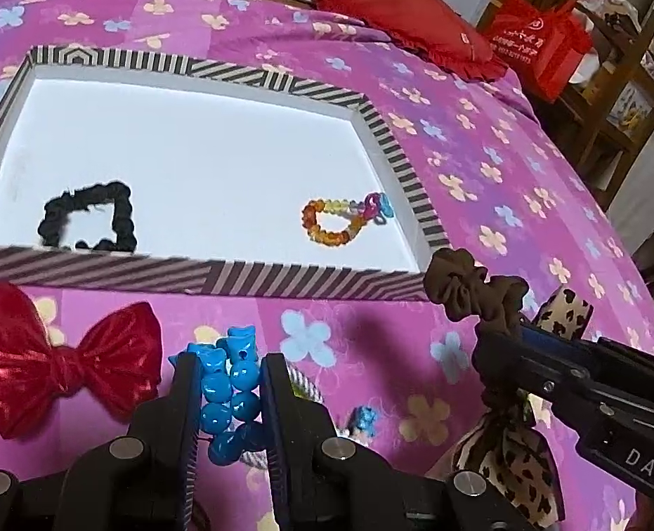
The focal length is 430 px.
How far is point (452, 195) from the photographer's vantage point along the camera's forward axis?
44.7 centimetres

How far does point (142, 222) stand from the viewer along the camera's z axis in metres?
0.256

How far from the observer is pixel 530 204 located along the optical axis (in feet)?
1.759

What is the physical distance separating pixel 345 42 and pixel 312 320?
516 mm

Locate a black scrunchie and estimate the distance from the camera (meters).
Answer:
(90, 224), 0.237 meters

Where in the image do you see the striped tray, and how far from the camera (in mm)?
[163, 280], 223 mm

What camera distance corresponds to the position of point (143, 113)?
0.320 metres

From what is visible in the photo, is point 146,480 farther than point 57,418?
No

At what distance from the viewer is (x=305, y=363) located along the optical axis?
9.86 inches

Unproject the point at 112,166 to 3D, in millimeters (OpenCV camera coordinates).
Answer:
(-149, -72, 274)

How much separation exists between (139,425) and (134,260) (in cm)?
13.6

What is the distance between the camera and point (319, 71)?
1.671ft

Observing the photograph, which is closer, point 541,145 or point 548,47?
point 541,145

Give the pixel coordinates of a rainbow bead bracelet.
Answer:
(341,220)

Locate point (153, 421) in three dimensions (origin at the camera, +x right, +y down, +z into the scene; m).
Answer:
(-0.036, 0.034, 0.084)

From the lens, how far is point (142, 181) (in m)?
0.277

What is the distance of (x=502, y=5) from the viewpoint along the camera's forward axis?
3.969ft

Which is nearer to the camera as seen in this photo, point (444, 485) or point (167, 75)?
point (444, 485)

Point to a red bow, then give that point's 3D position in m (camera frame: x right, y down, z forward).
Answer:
(57, 359), at (-0.121, 0.044, 0.166)

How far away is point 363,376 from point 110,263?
0.533 ft

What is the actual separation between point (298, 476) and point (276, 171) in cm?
29.4

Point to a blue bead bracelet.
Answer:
(231, 402)
